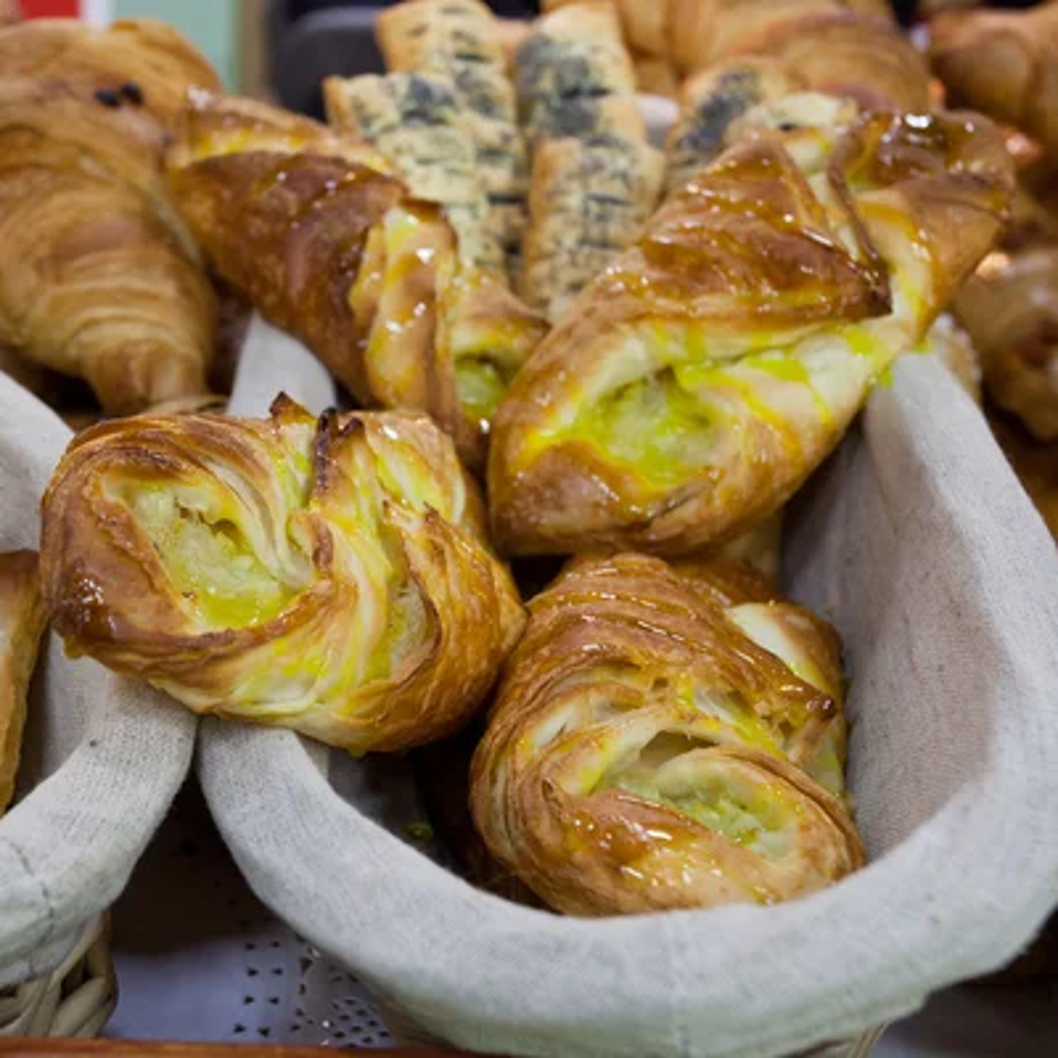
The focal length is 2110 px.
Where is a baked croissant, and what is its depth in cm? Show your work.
Pixel: (744, 334)
Opposite edges: (506, 546), (987, 122)
Span in pixels = sqrt((987 - 506)^2 + (546 - 122)^2) = 641 px
Physical span ≈ 12.5 cm
Distance = focal length * physical span / span in pixels = 2110 * 12.5 / 641 = 41.1 cm
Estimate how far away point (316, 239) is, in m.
0.456
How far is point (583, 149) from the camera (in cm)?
50.4
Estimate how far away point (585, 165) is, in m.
0.499
